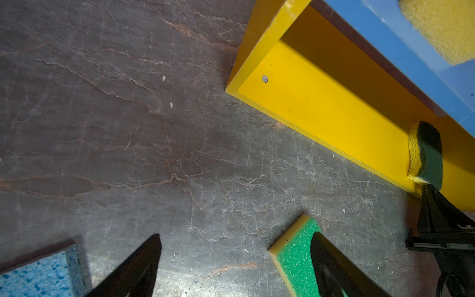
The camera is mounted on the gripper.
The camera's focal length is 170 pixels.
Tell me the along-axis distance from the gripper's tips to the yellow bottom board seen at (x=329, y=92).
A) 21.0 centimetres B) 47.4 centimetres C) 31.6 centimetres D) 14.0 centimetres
A
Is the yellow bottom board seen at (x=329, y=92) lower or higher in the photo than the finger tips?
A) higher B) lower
A
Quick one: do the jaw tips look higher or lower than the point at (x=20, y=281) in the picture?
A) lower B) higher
B
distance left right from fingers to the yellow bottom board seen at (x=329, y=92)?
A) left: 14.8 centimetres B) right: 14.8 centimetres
B
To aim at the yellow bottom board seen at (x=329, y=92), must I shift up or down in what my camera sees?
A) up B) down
A
